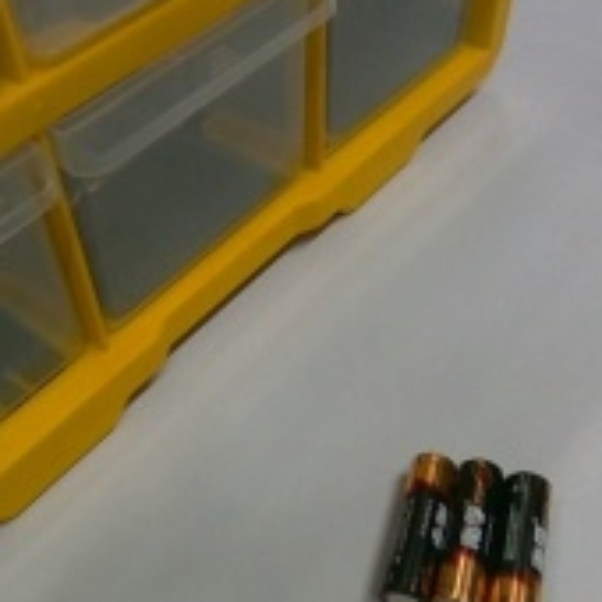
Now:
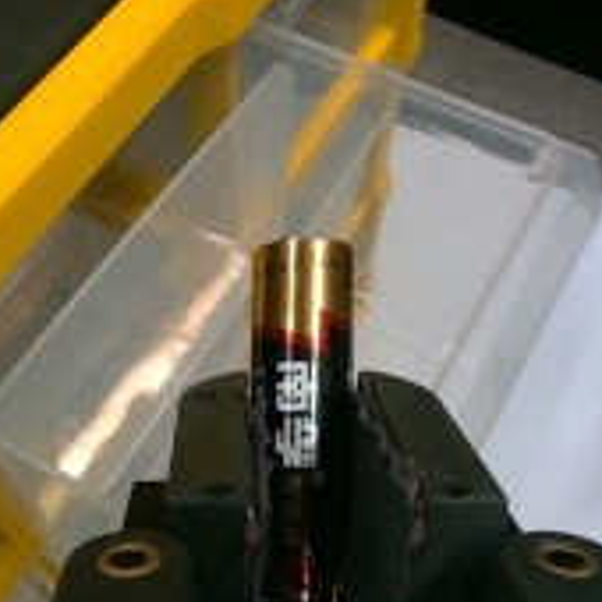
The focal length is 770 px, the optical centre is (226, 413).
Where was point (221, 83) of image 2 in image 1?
out of view
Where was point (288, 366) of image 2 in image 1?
moved
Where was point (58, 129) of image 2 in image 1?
out of view
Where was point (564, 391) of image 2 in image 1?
out of view
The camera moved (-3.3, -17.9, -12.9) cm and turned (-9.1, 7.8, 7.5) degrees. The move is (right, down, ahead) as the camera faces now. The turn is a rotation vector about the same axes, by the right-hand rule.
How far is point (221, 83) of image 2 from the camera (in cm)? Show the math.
Same point in image 1: out of view, so can't triangulate
Estimated depth ≈ 19.3 cm
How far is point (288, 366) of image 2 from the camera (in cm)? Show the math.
Same point in image 1: it moved, so can't triangulate
Estimated depth ≈ 9.9 cm
